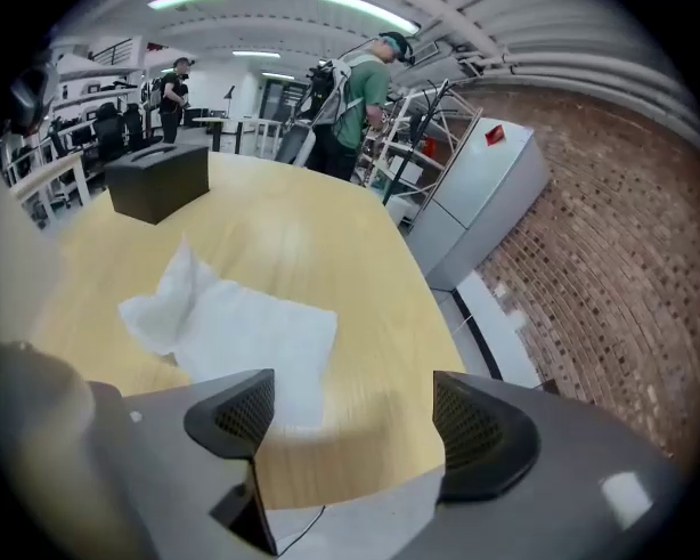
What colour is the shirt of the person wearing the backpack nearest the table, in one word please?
Green
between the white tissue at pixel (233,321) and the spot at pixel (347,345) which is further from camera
spot at pixel (347,345)
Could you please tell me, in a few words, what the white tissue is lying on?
The wooden table.
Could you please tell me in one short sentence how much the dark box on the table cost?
I'm afraid I can't tell its price from the photo.
